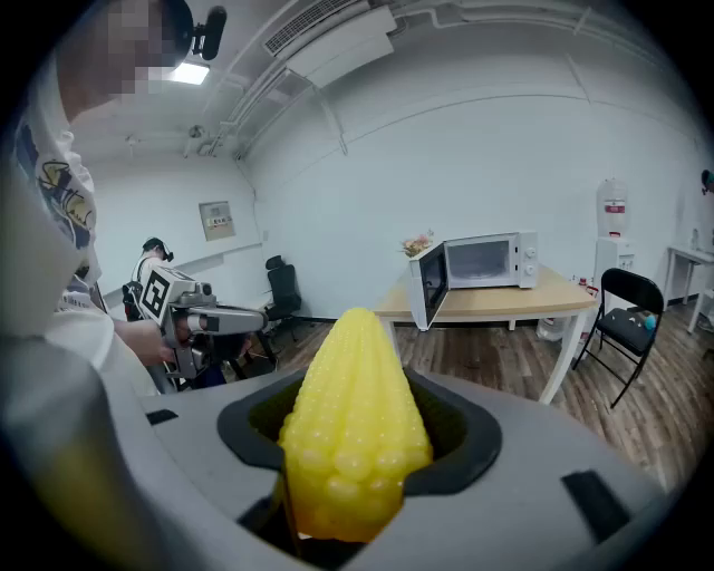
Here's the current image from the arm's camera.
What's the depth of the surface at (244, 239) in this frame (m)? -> Looks like 2.40 metres.
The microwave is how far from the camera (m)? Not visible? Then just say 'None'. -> The microwave sits about 0.65 metres away.
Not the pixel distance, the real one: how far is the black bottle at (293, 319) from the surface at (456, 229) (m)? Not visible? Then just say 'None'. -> None
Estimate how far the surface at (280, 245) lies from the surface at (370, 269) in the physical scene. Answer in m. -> Close to 1.55 metres.
